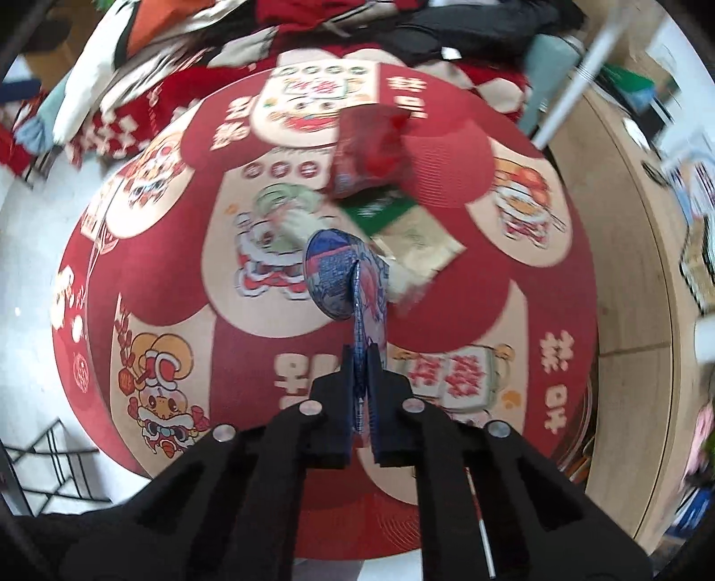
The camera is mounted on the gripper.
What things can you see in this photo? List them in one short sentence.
I can see a black gripper, a blue packet, a red packet, a green and cream packet, a round red table with cartoon prints, a pile of clothes or fabric, and a wooden cabinet.
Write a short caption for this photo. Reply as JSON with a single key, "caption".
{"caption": "A black gripper holds a blue packet above a round red table decorated with cartoon figures"}
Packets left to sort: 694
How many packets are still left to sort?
There are 694 packets left to sort.
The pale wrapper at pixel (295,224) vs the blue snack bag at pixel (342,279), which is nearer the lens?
the blue snack bag
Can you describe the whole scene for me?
A black two-fingered gripper reaches over a round red table printed with cartoon figures and Chinese characters, with a blue packet at its tips. A red packet and a green and cream packet lie near the middle of the table. Clothes or fabrics are piled beyond the far edge, and a light wooden cabinet with clutter on top stands on the right.
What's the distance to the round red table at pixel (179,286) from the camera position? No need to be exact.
~21 cm
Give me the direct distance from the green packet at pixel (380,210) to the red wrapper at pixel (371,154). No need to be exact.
~5 cm
